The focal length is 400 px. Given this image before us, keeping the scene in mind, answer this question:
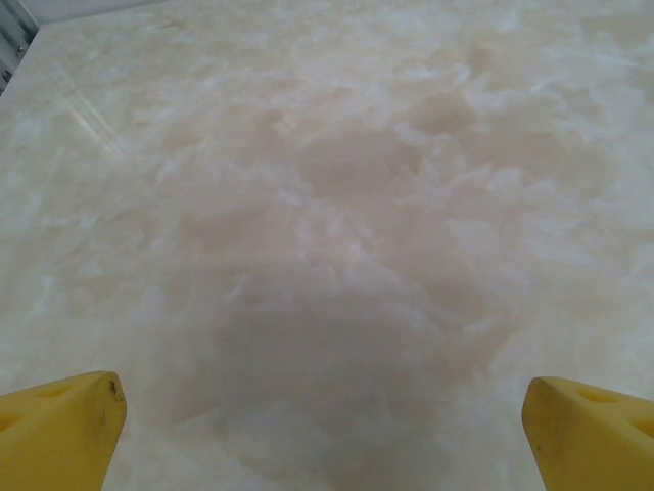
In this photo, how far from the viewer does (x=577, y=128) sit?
224 mm

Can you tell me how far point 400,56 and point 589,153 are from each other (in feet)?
0.46

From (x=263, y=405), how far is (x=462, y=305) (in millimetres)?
101

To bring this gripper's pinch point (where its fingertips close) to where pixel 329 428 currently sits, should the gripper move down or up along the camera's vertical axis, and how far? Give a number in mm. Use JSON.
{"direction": "down", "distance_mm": 41}

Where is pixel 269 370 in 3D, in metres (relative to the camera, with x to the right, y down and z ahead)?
(-0.023, 0.056, 0.184)

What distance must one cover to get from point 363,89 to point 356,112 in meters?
0.02

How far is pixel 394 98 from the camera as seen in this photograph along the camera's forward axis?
26.0 cm

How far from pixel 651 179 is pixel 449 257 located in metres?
0.11

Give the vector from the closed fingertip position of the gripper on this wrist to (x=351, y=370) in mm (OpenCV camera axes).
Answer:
(13, 20, 84)

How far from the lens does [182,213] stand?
0.24m

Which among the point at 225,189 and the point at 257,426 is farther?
the point at 225,189

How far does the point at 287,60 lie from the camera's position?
300mm

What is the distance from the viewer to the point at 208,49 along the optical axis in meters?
0.33

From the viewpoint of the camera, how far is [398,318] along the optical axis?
18.7 centimetres

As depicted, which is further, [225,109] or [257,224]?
[225,109]

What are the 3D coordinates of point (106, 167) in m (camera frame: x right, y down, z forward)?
(-0.147, -0.056, 0.274)

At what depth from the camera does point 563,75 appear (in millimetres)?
246

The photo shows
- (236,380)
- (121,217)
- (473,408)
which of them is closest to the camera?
(473,408)

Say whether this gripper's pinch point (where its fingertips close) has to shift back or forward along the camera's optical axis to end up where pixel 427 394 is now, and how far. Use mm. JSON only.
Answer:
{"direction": "forward", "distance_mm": 74}

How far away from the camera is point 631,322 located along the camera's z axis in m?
0.17

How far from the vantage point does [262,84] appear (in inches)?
11.45

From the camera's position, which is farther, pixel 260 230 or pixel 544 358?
pixel 260 230

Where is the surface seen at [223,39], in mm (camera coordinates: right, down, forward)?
(-80, -173, 330)

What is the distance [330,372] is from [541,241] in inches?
4.68

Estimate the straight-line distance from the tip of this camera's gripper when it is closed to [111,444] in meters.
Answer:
0.05

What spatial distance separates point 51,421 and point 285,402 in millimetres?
115

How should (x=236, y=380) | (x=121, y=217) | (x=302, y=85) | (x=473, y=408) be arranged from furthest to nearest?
(x=302, y=85)
(x=121, y=217)
(x=236, y=380)
(x=473, y=408)
